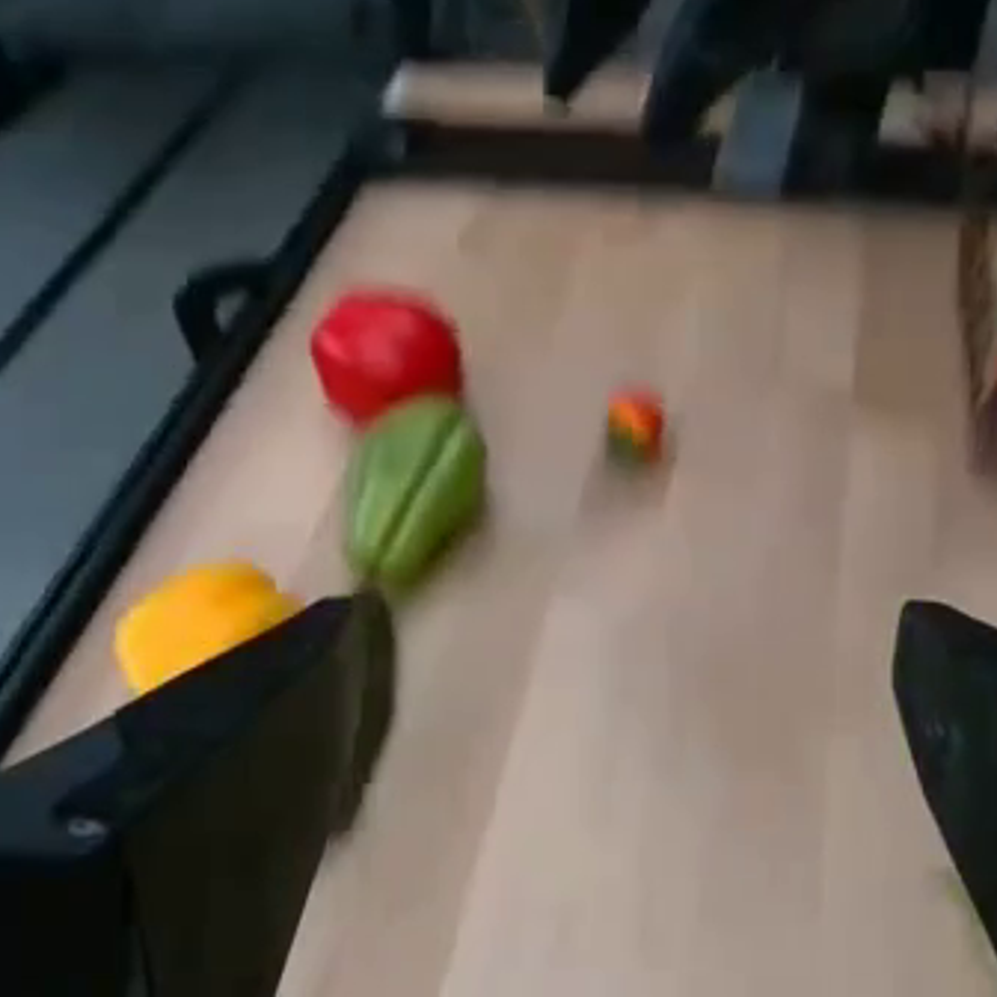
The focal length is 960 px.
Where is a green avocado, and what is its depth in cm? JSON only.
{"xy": [413, 479], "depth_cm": 49.1}
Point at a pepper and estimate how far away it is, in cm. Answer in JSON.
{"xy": [218, 606], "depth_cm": 42.8}
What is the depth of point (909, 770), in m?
0.418
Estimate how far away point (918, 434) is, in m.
0.544
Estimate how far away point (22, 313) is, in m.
2.128
